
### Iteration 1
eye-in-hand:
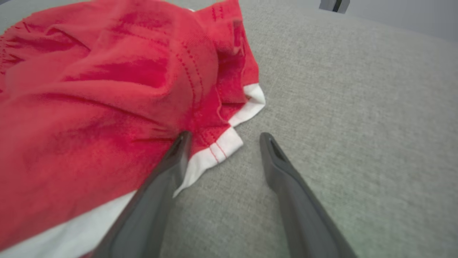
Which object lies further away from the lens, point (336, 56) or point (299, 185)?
Between point (336, 56) and point (299, 185), the one lying at greater depth is point (336, 56).
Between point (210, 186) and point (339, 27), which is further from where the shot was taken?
Measured from the camera, the farther of point (339, 27) and point (210, 186) is point (339, 27).
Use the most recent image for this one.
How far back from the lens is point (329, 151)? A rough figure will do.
Seen from the camera, point (329, 151) lies at a depth of 9 cm.

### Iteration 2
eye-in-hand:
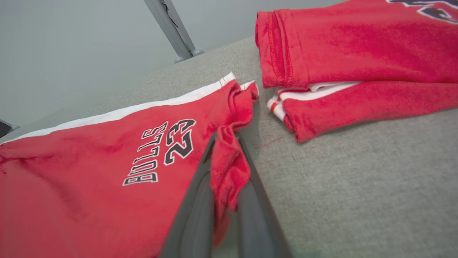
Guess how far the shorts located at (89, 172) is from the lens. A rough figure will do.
The distance between the camera and the shorts located at (89, 172) comes out to 16 cm.
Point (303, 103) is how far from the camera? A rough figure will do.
Point (303, 103) has a depth from the camera of 13 cm.
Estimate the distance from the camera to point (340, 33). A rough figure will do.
The camera sees point (340, 33) at a depth of 15 cm.
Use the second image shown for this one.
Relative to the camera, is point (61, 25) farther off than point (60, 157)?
Yes
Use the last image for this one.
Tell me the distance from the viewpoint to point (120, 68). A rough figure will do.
In camera coordinates, point (120, 68) has a depth of 60 cm.

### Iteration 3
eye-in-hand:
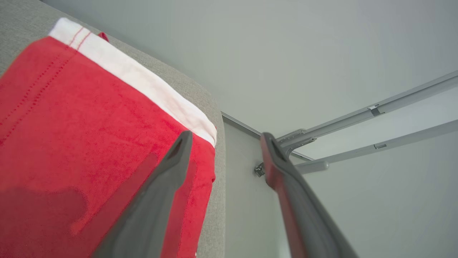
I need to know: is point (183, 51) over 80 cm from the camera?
No
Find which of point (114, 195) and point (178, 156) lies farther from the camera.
Of the pair point (114, 195) and point (178, 156), the one farther out is point (114, 195).
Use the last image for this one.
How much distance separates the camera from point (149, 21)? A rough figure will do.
Point (149, 21) sits 44 cm from the camera.
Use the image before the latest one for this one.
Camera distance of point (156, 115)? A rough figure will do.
The distance from the camera to point (156, 115) is 18 cm.
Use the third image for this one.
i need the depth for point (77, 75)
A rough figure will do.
Point (77, 75) sits 15 cm from the camera.
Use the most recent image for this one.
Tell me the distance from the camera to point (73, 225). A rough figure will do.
Point (73, 225) lies at roughly 11 cm from the camera.
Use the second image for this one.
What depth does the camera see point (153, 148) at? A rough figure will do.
Point (153, 148) sits 15 cm from the camera.
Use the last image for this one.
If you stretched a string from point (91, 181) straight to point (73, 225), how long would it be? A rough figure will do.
The vector from point (91, 181) to point (73, 225) has a length of 3 cm.
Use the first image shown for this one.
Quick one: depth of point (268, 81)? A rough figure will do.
Relative to the camera, point (268, 81) sits at a depth of 12 cm.
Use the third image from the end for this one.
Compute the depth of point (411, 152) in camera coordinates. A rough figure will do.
Point (411, 152) lies at roughly 9 cm from the camera.
